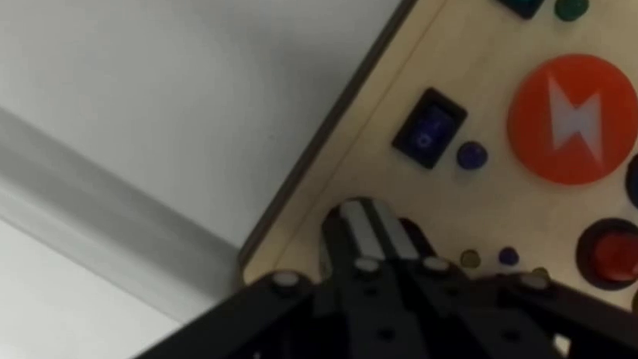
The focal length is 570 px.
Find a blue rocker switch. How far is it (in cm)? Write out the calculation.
Pixel: (429, 128)
Edges: (411, 158), (448, 98)
Apparent size = sqrt((448 - 411)^2 + (158 - 98)^2) = 70 px
Physical size: about 2.1 cm
Depth = focal length * physical size / apparent size = 570 * 2.1 / 70 = 17.1 cm
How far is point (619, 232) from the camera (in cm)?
17.3
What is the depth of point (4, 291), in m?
0.207
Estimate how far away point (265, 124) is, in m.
0.200
